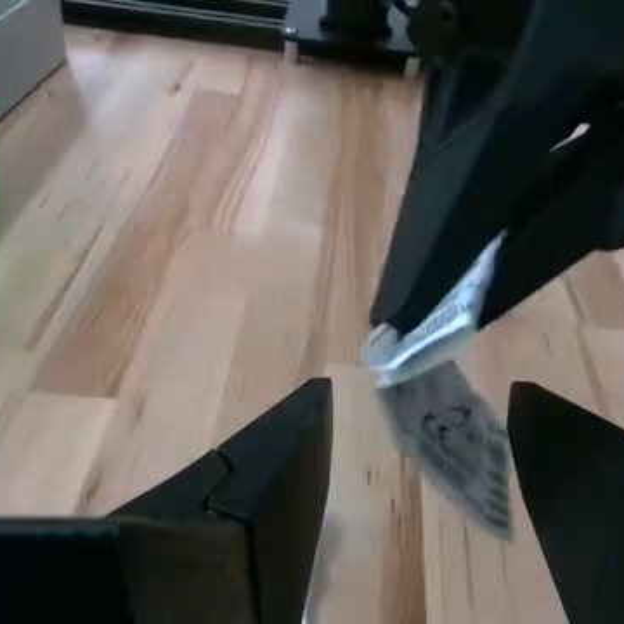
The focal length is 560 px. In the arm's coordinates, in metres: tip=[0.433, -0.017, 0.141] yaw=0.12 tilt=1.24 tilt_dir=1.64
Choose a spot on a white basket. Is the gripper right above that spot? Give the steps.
White basket: pixel (9, 54)
Going straight down, the gripper lands at: (424, 414)
Error right in the image ~ -0.247 m
Error up in the image ~ 0.323 m
Image right, in the arm's axes = (cos(yaw), sin(yaw)) = (cos(0.12), sin(0.12)) = (0.993, 0.120)
Image up, in the arm's axes = (-sin(yaw), cos(yaw)) = (-0.120, 0.993)
Move = error right * image right + error up * image up = -0.247 * (0.993, 0.120) + 0.323 * (-0.120, 0.993) = (-0.284, 0.291) m
New position = tip + move = (0.433, -0.017) + (-0.284, 0.291) = (0.149, 0.274) m
Distance to move = sqrt((-0.284)**2 + 0.291**2) = 0.407 m
Lined up (within 0.02 m)? 0.407 >= 0.02, so no
